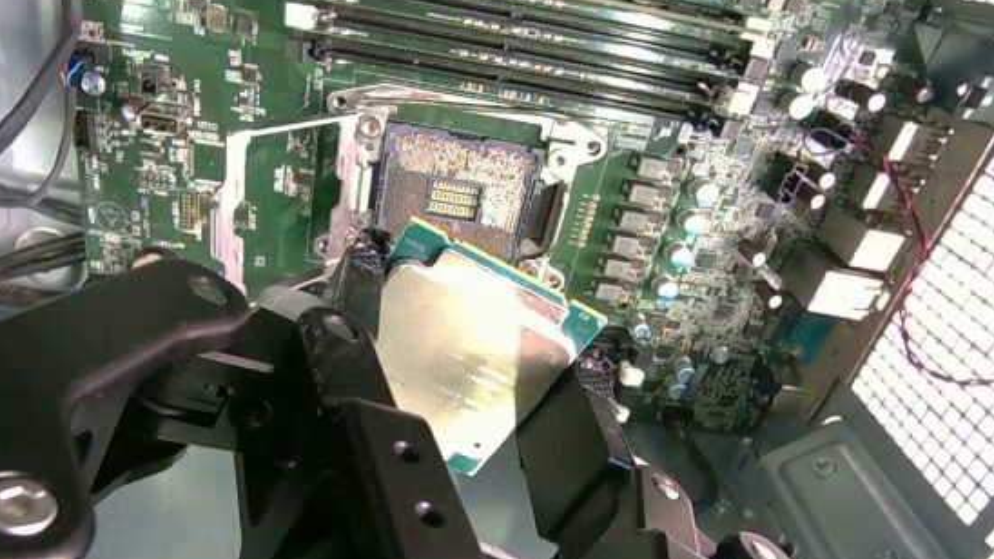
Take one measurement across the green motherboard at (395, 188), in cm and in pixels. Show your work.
True size ~ 28.0 cm
Edge pixels: (84, 188), (824, 188)
Apparent size = 824 - 84 = 740 px
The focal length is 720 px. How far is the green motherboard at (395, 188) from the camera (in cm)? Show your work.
Depth = focal length * true size / apparent size = 720 * 28.0 / 740 = 27.2 cm
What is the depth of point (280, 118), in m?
0.260
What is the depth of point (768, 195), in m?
0.272
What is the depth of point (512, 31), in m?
0.240
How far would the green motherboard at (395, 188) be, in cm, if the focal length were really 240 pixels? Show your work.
Depth = focal length * true size / apparent size = 240 * 28.0 / 740 = 9.1 cm
